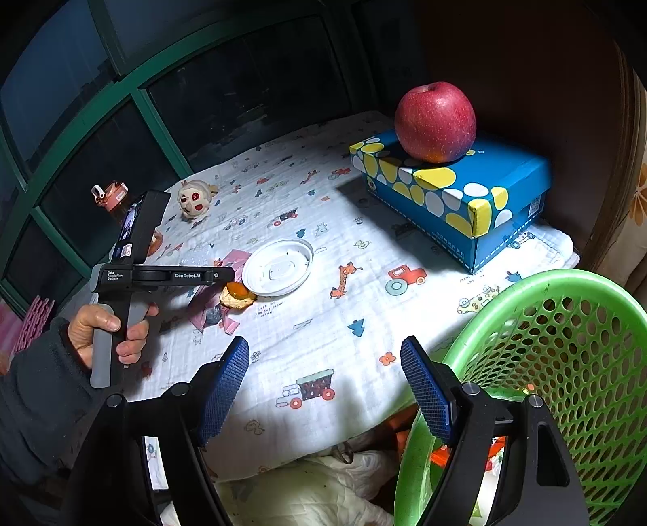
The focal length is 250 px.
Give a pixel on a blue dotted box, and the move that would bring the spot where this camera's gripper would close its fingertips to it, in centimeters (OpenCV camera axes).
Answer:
[457,198], offset (10.6, -9.7, 4.2)

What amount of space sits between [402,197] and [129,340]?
344 millimetres

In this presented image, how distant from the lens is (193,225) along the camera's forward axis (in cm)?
52.0

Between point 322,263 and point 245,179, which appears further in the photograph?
point 245,179

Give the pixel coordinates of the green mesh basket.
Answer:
[566,364]

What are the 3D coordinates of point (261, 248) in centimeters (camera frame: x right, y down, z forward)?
(-8.3, -3.6, 33.0)

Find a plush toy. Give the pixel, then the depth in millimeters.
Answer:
(194, 200), 502 millimeters

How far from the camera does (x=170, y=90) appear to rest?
1.505 feet

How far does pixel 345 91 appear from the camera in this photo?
643mm

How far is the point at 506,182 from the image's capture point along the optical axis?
0.161 metres

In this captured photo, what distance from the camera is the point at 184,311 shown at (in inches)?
13.15

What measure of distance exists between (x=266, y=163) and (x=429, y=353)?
61.9cm

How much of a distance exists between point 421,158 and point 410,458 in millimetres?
246

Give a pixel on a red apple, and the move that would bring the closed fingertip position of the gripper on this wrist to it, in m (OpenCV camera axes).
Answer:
(435, 121), offset (0.098, -0.171, 0.043)

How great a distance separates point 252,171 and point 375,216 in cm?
43.7

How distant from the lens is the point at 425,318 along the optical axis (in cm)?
20.6

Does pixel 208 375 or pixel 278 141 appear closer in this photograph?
pixel 208 375

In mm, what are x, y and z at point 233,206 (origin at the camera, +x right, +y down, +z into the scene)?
(-195, -152, 507)

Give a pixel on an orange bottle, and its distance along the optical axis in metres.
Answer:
(115, 198), 0.399 metres

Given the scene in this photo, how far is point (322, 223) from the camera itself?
0.356 metres

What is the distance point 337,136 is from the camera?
1.954 feet
